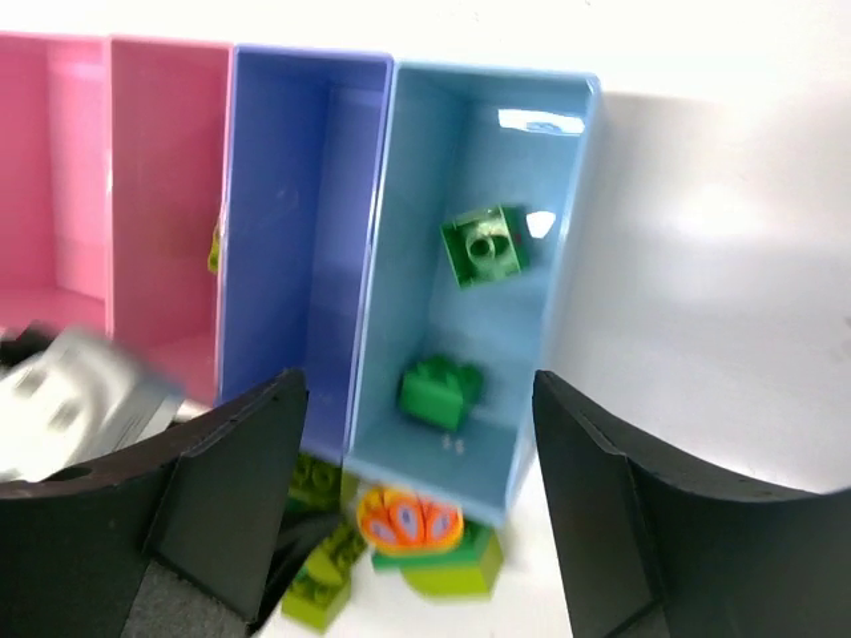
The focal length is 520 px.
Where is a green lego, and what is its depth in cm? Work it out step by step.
Pixel: (483, 239)
Endpoints: (448, 253), (521, 237)
Size in the image = √((521 - 448)² + (253 - 237)²) = 75 px
True size ≈ 3.4 cm
Distance from the camera = focal length · true size / size in the image = 520 · 3.4 / 75 = 23.6 cm
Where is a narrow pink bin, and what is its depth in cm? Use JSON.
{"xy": [169, 85], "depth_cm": 26.7}
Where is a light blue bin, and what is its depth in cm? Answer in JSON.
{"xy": [480, 138], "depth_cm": 25.1}
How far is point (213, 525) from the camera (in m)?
0.09
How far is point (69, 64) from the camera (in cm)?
33.9
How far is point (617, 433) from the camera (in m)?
0.10
